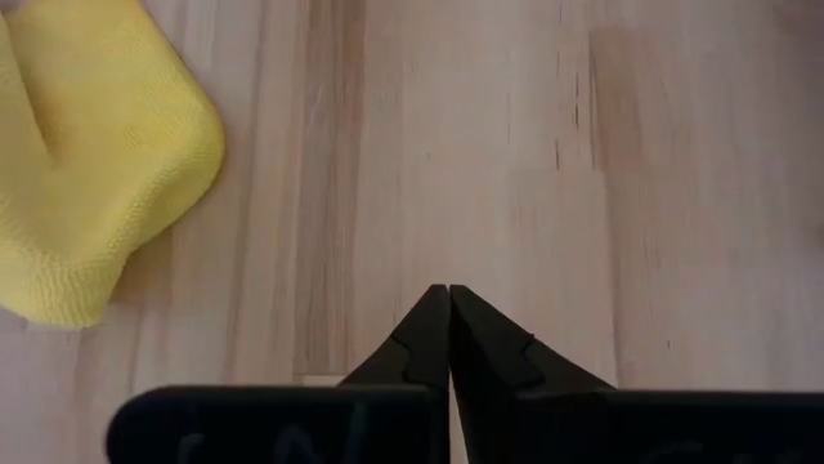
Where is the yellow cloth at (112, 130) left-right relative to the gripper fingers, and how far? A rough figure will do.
14 cm left.

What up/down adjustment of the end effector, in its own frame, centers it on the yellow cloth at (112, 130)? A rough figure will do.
4 cm up.

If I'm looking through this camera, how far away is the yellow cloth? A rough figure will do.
About 17 cm.

